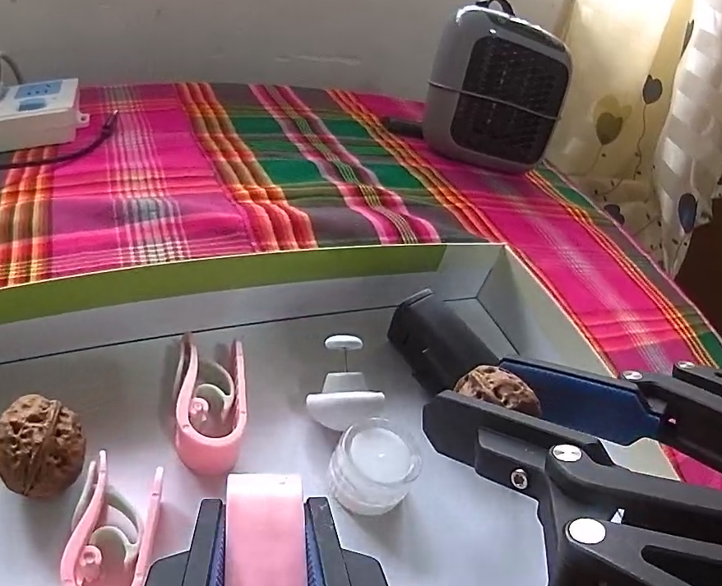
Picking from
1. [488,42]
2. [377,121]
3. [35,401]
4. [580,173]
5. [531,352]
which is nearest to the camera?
[35,401]

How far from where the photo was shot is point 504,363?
0.163 metres

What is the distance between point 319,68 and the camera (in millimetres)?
545

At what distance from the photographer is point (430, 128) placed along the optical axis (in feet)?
1.298

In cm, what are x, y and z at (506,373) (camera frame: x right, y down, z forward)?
(4.5, 2.3, 14.9)

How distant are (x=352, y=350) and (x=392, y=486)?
71 mm

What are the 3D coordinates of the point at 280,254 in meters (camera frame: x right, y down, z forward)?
(-0.028, -0.014, 0.181)

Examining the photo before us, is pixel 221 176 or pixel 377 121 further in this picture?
pixel 377 121

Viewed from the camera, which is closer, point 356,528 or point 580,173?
point 356,528

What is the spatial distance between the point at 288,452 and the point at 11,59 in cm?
47.4

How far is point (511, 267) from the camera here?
23.3 cm

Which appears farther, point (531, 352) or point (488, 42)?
point (488, 42)

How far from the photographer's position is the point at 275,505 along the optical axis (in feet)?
0.329

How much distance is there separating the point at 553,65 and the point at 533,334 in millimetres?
258

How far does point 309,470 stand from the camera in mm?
156

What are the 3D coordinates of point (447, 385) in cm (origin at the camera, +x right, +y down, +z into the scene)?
(3.3, 3.3, 18.3)

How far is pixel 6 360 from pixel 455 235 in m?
0.243

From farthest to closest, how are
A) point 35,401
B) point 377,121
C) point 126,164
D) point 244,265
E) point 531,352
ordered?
point 377,121 > point 126,164 > point 531,352 > point 244,265 > point 35,401

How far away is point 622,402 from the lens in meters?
0.134

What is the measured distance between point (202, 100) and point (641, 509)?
15.91 inches

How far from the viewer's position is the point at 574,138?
66.0 centimetres

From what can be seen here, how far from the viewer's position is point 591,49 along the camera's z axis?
1.956 ft

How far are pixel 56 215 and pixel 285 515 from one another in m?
0.199
